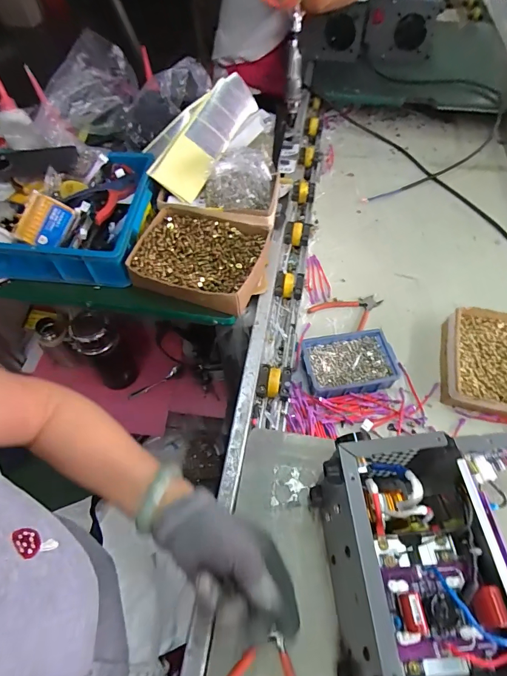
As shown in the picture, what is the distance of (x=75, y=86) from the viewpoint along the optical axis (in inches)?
30.04

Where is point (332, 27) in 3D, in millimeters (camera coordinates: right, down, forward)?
(215, -844, 1040)

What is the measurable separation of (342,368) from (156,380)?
0.543m

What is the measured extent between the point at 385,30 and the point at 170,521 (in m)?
1.347

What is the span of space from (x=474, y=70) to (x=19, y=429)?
5.860 ft

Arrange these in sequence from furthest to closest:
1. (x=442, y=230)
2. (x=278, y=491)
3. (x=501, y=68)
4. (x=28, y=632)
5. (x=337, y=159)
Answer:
(x=501, y=68) → (x=337, y=159) → (x=442, y=230) → (x=278, y=491) → (x=28, y=632)

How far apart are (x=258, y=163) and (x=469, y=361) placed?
522 mm

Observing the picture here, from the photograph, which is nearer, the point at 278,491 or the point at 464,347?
the point at 278,491

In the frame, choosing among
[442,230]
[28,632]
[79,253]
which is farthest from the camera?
[442,230]

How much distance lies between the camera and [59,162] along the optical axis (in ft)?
2.395

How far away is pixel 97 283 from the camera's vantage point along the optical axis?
670mm

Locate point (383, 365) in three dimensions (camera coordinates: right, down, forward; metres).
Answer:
(0.214, 0.045, 0.631)

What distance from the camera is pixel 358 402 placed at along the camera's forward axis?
0.633 meters

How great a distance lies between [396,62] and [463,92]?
0.769 ft

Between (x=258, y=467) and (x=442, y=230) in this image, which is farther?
(x=442, y=230)

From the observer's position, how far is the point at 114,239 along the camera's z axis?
65.0cm

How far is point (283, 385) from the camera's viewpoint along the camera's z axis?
596 millimetres

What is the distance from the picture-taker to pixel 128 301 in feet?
2.127

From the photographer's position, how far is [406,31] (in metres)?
1.087

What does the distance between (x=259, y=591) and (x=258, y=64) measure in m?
1.477

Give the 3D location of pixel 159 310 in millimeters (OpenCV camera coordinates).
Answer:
(-160, -47, 654)

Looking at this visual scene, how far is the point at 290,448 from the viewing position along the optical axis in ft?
1.704

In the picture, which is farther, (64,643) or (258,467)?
(258,467)
